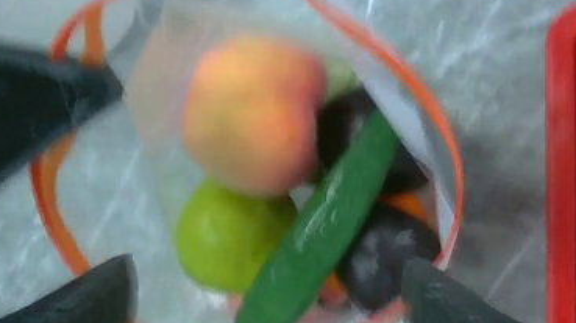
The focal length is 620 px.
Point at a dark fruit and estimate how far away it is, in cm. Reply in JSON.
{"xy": [344, 116], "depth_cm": 29.9}
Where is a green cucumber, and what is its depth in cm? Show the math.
Position in the image: (292, 278)
Endpoints: (296, 218), (346, 251)
Size in the image = √((346 − 296)² + (251 − 218)²) = 60 px
True size ≈ 2.8 cm
Distance from the camera = focal length × true size / size in the image = 620 × 2.8 / 60 = 28.9 cm
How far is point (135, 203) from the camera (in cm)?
50.5
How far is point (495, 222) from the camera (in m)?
0.394
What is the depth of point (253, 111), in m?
0.276
